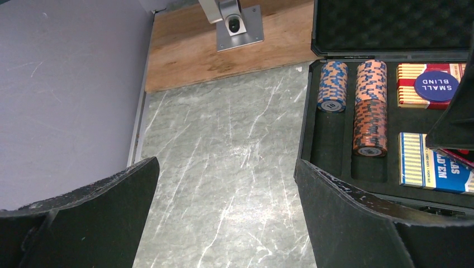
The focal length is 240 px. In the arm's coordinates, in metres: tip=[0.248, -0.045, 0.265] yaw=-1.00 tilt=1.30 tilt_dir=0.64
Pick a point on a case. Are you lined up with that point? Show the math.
Case: pixel (397, 32)
Going straight down, the gripper lands at: (275, 208)
Offset right in the image ≈ 0.203 m
Offset up in the image ≈ 0.237 m
Image right, in the arm's axes = (cos(yaw), sin(yaw)) = (cos(-1.00), sin(-1.00)) = (0.540, -0.841)
Image up, in the arm's axes = (-sin(yaw), cos(yaw)) = (0.841, 0.540)
Move = offset right × image right + offset up × image up = 0.203 × (0.540, -0.841) + 0.237 × (0.841, 0.540) = (0.309, -0.043) m
New position = tip + move = (0.248, -0.045) + (0.309, -0.043) = (0.557, -0.088) m
Length of the move = √(0.309² + (-0.043)²) = 0.312 m
Lined up (within 0.02 m)? 0.312 ≥ 0.02, so no
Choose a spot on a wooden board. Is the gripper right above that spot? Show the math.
Wooden board: pixel (186, 62)
Going straight down, the gripper lands at: (275, 208)
Offset right in the image ≈ -0.171 m
Offset up in the image ≈ 0.306 m
Image right, in the arm's axes = (cos(yaw), sin(yaw)) = (cos(-1.00), sin(-1.00)) = (0.540, -0.841)
Image up, in the arm's axes = (-sin(yaw), cos(yaw)) = (0.841, 0.540)
Move = offset right × image right + offset up × image up = -0.171 × (0.540, -0.841) + 0.306 × (0.841, 0.540) = (0.165, 0.309) m
New position = tip + move = (0.248, -0.045) + (0.165, 0.309) = (0.413, 0.264) m
Length of the move = √(0.165² + 0.309²) = 0.350 m
Lined up (within 0.02 m)? 0.350 ≥ 0.02, so no
